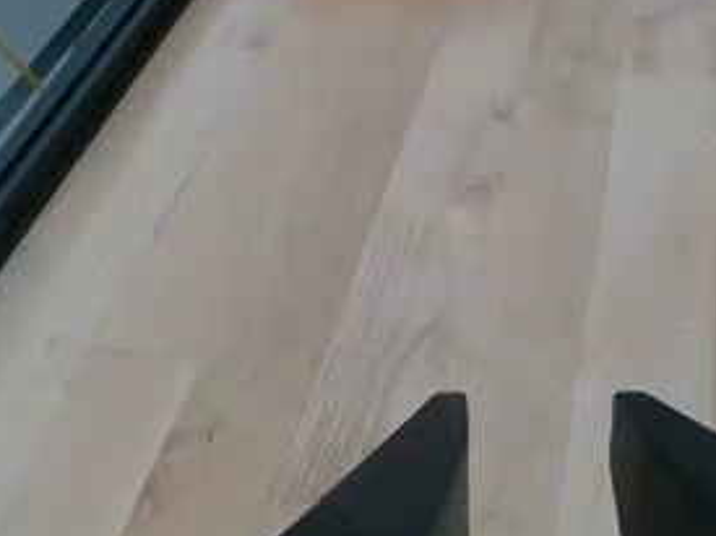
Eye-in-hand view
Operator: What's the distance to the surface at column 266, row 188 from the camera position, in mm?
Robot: 386 millimetres
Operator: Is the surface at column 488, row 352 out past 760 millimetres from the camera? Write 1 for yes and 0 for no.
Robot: 0
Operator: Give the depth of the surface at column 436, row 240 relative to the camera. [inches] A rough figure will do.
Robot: 14 inches
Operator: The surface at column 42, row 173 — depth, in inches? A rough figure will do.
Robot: 16 inches
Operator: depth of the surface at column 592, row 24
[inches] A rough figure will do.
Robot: 17 inches
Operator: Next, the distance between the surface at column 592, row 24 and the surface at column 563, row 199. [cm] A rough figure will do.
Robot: 13 centimetres
